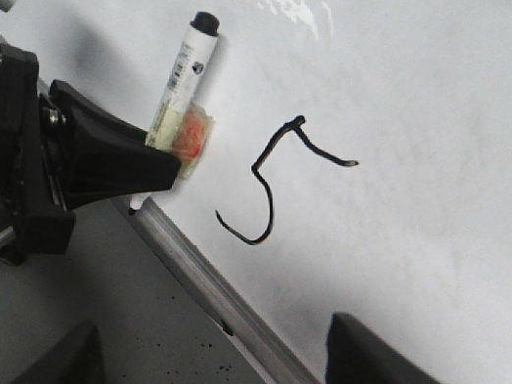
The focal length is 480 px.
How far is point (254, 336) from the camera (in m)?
0.28
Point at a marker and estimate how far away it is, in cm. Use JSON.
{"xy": [197, 43], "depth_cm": 25.4}
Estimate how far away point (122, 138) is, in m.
0.26
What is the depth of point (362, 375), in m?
0.09
